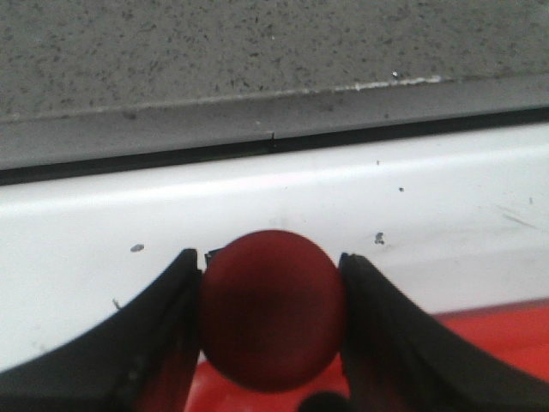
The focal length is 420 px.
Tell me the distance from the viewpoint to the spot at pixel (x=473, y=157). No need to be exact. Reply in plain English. Relative to the camera, the spot at pixel (x=473, y=157) sits at a depth of 0.28 m.
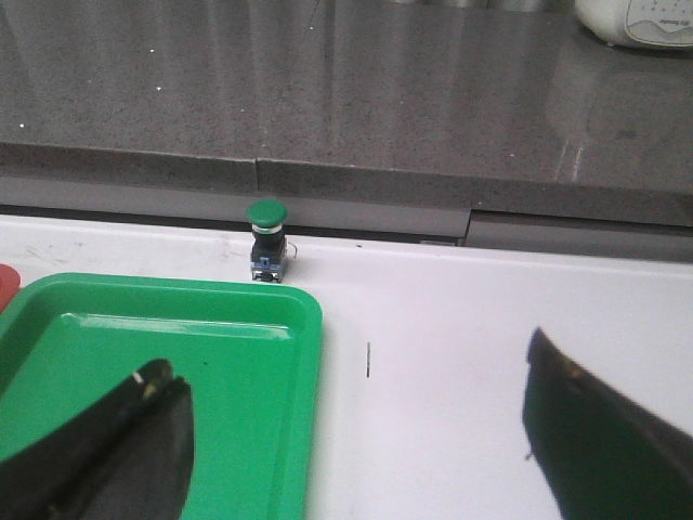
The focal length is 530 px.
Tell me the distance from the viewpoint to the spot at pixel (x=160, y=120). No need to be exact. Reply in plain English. Relative to the camera, the spot at pixel (x=160, y=120) sits at a depth of 0.58 m.
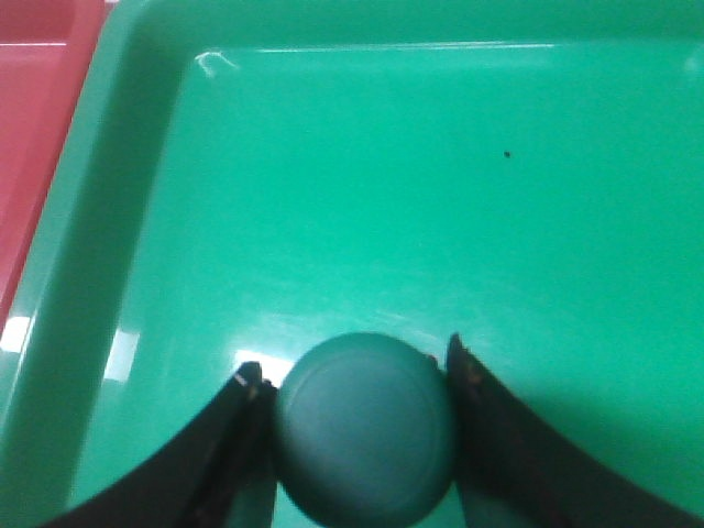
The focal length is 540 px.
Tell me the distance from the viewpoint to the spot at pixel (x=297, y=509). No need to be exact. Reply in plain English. Relative to the camera, the spot at pixel (x=297, y=509) sits at a depth of 0.08 m.
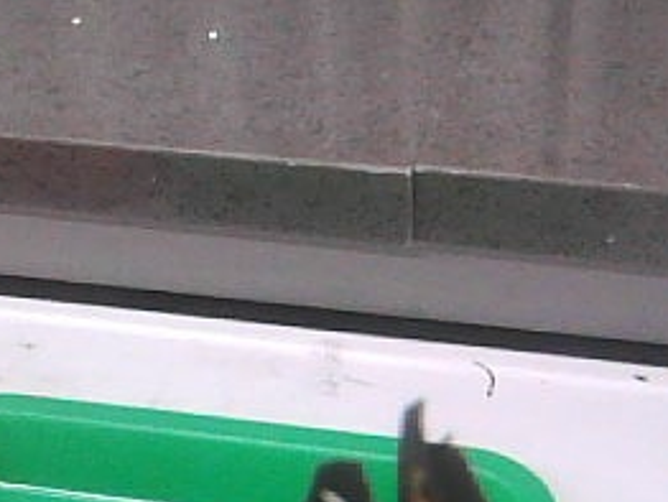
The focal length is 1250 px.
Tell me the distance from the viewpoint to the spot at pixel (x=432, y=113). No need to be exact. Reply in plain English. Relative to the camera, the spot at pixel (x=432, y=113) sits at a depth of 0.61 m.
